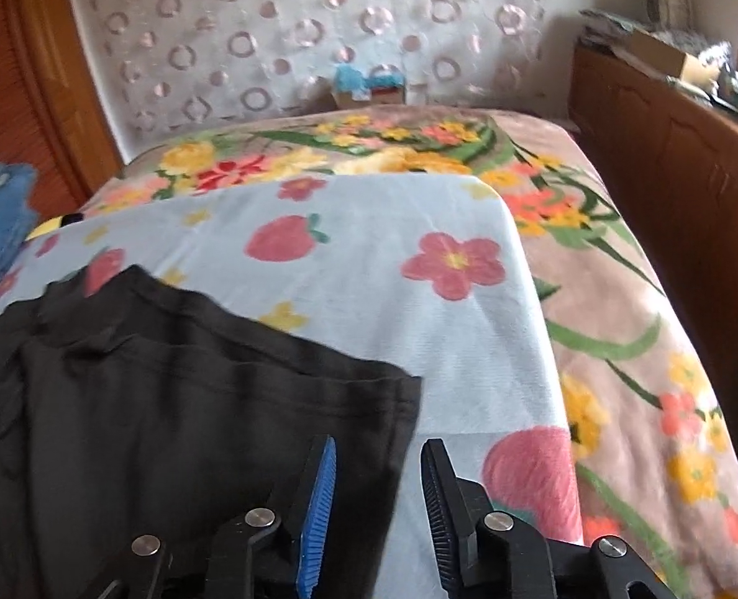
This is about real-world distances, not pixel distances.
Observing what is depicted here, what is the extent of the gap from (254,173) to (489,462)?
3.222 ft

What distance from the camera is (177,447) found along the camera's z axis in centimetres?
14.0

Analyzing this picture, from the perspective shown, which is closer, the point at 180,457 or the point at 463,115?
the point at 180,457

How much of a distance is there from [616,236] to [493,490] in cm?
71.1

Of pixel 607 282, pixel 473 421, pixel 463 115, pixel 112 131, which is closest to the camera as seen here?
pixel 473 421

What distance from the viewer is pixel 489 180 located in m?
0.81

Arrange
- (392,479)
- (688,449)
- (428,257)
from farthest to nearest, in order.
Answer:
(688,449) > (428,257) > (392,479)

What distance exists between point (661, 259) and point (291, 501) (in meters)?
1.45

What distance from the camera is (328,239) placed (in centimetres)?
23.0

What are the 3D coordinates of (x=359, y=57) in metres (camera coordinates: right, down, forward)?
(-0.051, -1.182, 1.586)

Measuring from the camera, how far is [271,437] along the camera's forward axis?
140 millimetres

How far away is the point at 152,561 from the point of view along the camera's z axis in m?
0.06

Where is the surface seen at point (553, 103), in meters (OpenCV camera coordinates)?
(0.917, -1.030, 1.608)

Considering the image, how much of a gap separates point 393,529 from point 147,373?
139 mm

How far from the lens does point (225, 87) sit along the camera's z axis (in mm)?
1657

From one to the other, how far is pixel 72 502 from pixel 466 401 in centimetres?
18.3

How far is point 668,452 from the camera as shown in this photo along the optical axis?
334 millimetres

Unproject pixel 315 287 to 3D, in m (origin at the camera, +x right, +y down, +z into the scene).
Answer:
(-0.028, -0.006, 0.202)

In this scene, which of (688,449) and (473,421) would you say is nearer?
(473,421)

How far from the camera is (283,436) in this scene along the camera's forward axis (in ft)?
0.46

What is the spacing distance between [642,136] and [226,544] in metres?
1.61

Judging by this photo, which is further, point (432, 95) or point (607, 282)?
point (432, 95)

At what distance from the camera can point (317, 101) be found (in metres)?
1.74
